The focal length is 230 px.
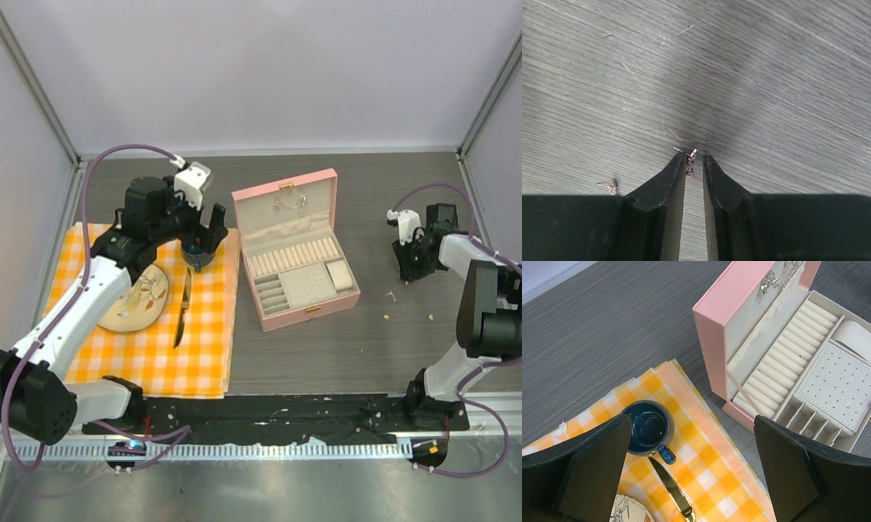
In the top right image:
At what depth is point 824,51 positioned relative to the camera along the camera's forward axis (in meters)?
0.126

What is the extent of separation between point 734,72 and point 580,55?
0.278 ft

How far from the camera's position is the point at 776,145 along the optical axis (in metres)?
0.149

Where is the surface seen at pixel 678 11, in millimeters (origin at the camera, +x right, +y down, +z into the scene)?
(-9, -61, 116)

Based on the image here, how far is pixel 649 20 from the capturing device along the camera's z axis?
0.117 metres

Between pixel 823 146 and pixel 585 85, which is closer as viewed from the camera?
pixel 585 85

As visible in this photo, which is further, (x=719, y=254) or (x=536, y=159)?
(x=536, y=159)

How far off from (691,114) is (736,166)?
4.8 centimetres

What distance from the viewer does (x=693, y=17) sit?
0.384 feet

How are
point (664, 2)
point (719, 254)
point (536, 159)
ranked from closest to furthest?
point (719, 254)
point (664, 2)
point (536, 159)

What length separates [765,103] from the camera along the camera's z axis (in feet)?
0.450

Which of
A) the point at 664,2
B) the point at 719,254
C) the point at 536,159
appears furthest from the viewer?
the point at 536,159

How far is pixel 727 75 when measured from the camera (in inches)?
5.11

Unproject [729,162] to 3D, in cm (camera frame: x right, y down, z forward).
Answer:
(2.2, 2.2, 15.4)

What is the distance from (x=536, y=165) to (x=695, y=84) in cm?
11.9

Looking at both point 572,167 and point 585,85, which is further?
point 572,167

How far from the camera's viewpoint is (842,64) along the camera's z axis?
5.06 inches

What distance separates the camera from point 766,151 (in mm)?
151

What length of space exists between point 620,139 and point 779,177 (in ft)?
0.366

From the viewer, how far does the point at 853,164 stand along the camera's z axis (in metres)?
0.157

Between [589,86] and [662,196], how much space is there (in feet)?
0.284

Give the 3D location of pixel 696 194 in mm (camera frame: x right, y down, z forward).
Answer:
(0, 47, 164)

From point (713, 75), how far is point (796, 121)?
0.199 feet
